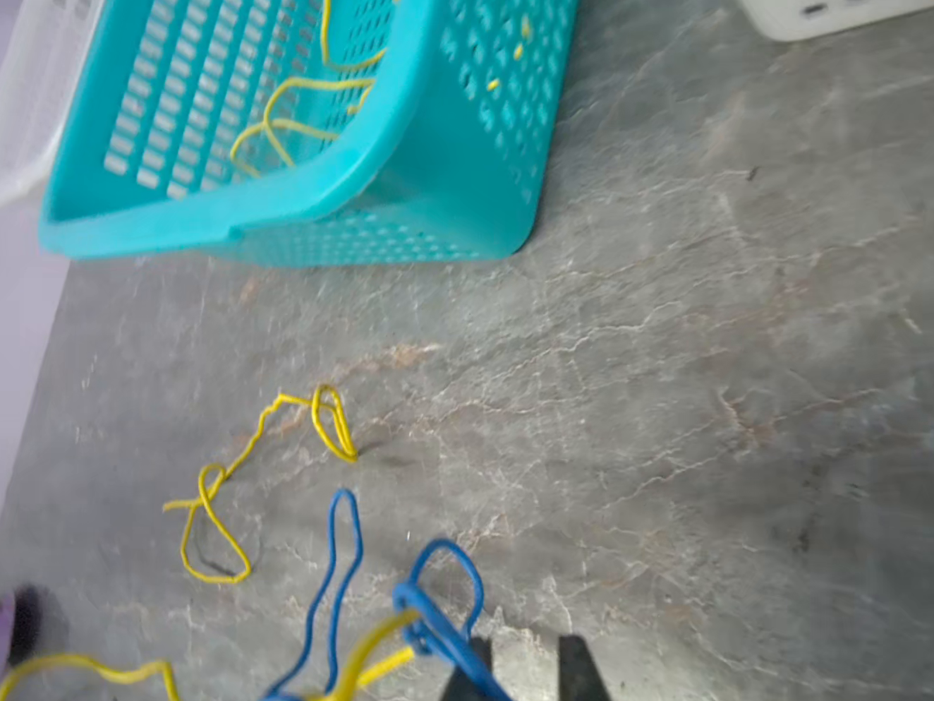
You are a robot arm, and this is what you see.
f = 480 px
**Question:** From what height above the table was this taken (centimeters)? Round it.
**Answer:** 16

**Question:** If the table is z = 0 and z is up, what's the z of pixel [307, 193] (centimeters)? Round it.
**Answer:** 11

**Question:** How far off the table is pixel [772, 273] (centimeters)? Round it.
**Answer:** 0

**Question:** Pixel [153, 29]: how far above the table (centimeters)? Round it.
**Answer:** 9

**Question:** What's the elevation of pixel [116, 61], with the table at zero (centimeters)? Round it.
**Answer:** 10

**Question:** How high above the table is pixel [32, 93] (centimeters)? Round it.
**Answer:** 9

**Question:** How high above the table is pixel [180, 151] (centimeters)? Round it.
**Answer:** 6

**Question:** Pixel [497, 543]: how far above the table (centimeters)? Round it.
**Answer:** 0

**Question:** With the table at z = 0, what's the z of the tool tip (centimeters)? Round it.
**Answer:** 7

